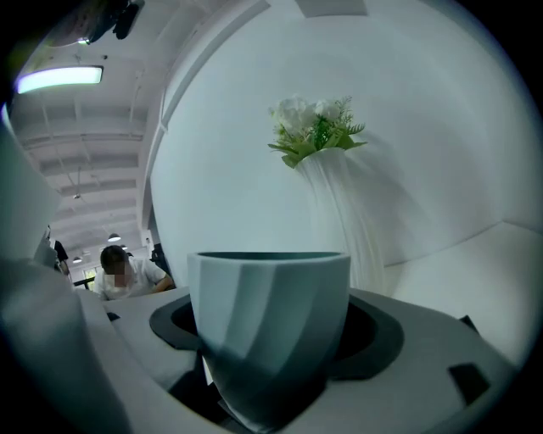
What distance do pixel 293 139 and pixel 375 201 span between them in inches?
7.90

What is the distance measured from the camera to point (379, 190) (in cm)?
21.1

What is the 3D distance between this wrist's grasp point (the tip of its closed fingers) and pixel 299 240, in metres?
0.23

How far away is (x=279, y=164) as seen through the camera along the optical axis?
0.33 meters

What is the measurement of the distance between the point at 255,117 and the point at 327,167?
1.140 ft

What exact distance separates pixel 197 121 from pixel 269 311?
33.04 inches

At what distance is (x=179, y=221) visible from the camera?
79.6 centimetres

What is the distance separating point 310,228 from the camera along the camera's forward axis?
0.31 meters

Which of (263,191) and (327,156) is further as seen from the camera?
(263,191)

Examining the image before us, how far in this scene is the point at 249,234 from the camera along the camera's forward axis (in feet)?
1.39

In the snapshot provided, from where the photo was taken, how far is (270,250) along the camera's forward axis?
38.4 cm

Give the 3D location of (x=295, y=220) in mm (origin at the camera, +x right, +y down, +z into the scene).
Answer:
(60, 7, 325)

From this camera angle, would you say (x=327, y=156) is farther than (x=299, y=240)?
No

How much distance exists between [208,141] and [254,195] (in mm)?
372

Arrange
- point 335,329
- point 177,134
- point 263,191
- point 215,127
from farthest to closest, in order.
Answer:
point 177,134 > point 215,127 > point 263,191 > point 335,329

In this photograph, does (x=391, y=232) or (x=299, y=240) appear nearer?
(x=391, y=232)

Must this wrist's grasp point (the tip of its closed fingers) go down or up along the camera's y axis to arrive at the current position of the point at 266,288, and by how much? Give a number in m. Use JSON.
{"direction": "up", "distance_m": 0.020}

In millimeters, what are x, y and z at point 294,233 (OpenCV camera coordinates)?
(59, 41, 332)

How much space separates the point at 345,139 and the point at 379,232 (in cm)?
20.1

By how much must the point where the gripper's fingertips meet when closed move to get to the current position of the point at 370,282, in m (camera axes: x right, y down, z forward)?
(0.137, 0.033, 0.028)

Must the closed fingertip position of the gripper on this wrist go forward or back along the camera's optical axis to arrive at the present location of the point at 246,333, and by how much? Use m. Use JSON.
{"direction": "back", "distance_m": 0.054}

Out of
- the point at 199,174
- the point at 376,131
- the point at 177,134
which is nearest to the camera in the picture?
the point at 376,131

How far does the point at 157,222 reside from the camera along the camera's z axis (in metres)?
1.35

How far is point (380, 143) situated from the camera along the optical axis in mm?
192

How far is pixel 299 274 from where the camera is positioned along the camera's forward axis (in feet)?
0.19

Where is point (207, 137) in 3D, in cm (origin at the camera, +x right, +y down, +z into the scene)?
(-29.5, -36.5, 49.0)

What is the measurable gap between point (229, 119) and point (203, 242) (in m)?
0.58
